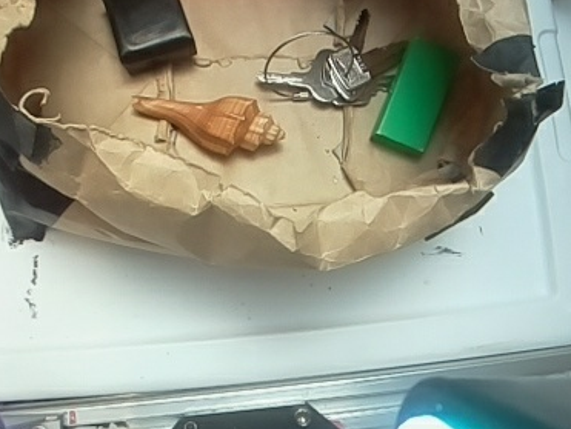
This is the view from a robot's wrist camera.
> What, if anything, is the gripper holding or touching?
Nothing that can be seen.
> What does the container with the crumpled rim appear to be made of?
It appears to be made of brown paper.
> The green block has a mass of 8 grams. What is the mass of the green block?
The green block has a mass of 8 grams.
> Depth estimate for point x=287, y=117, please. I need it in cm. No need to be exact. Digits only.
31
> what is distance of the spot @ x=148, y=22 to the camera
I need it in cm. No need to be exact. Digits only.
28
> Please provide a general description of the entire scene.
An open, crumpled brown paper container with black patches at its sides rests on a white surface. Inside it are an orange-brown spiral seashell, a set of keys on a ring, a green rectangular block and a glossy black object. Parts of dark equipment and a bluish glow are visible along the bottom edge of the view.
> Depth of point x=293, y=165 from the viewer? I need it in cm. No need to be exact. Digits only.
30
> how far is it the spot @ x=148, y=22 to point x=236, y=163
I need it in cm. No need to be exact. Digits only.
9
